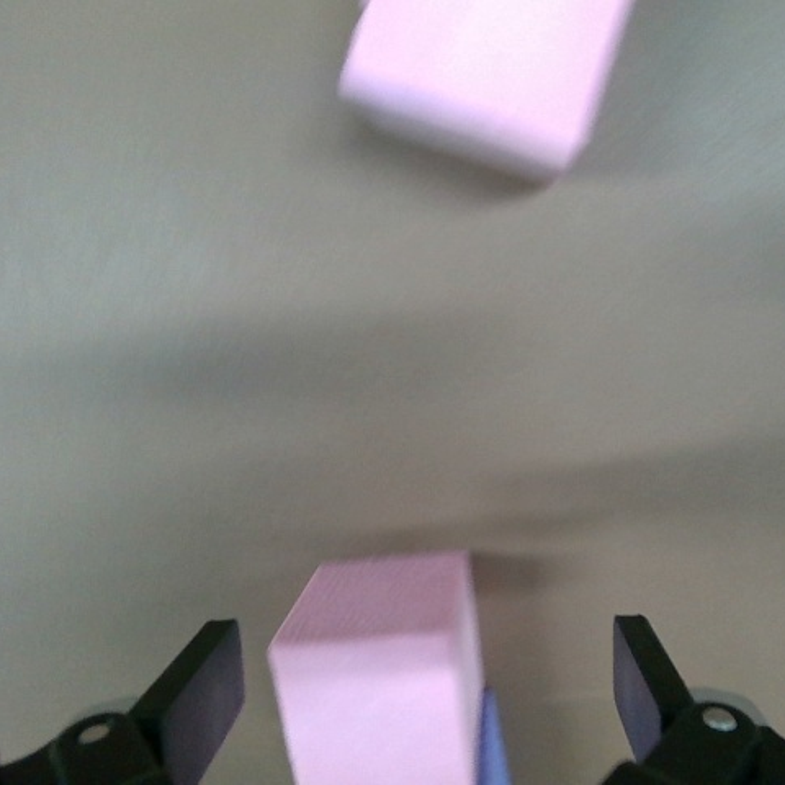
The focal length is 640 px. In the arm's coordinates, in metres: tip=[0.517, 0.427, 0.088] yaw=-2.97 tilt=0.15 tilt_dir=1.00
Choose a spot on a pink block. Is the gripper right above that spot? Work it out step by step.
Pink block: at (375, 654)
Where the gripper would land: (464, 496)
Gap right in the picture ≈ -0.022 m
Gap up in the picture ≈ -0.026 m
Picture right, in the arm's axes = (cos(yaw), sin(yaw)) = (cos(-2.97), sin(-2.97)) = (-0.985, -0.171)
Picture up, in the arm's axes = (-sin(yaw), cos(yaw)) = (0.171, -0.985)
Move = gap right × picture right + gap up × picture up = -0.022 × (-0.985, -0.171) + (-0.026) × (0.171, -0.985) = (0.017, 0.029) m
Target = tip + move = (0.517, 0.427) + (0.017, 0.029) = (0.534, 0.456) m
Distance to move = √(0.017² + 0.029²) = 0.034 m
Lined up (within 0.02 m)? 0.034 ≥ 0.02, so no
